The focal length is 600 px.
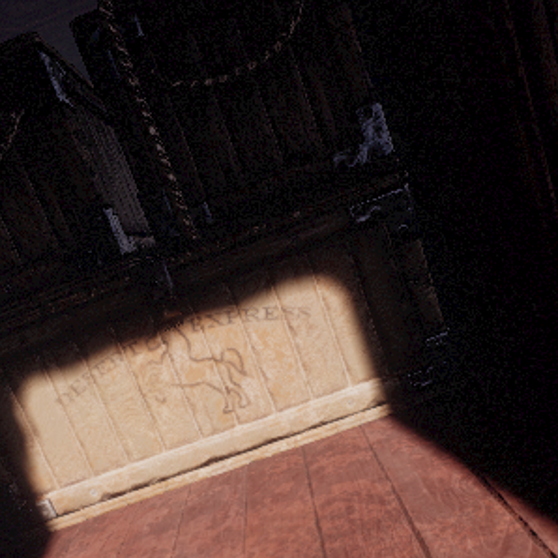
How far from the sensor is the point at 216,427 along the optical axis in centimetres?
241

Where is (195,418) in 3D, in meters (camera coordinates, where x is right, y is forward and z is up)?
(-0.35, 2.40, -0.59)

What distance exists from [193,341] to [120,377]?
335mm

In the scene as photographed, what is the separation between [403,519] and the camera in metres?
1.57

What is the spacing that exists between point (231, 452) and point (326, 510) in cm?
72

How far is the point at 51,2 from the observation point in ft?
23.2

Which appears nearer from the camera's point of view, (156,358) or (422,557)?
(422,557)

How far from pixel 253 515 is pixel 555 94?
151 centimetres

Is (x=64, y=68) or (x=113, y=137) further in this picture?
(x=113, y=137)

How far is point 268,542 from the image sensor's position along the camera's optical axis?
169 cm

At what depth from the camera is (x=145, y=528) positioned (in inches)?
82.1

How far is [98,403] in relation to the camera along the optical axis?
2388mm

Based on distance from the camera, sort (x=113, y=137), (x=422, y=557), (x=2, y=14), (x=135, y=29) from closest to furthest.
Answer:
(x=422, y=557) → (x=135, y=29) → (x=113, y=137) → (x=2, y=14)

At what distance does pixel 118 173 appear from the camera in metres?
3.00

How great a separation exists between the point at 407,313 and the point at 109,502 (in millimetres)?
1457

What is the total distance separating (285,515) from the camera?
182 cm

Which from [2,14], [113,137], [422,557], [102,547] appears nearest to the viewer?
[422,557]

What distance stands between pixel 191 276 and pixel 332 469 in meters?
0.91

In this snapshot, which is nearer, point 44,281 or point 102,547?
point 102,547

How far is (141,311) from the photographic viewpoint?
2357 mm

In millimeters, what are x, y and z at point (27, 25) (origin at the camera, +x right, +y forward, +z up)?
(-2879, 7325, 2797)

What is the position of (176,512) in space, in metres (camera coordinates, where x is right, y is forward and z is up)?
(-0.39, 2.14, -0.89)

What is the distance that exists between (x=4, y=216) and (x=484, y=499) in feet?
6.49
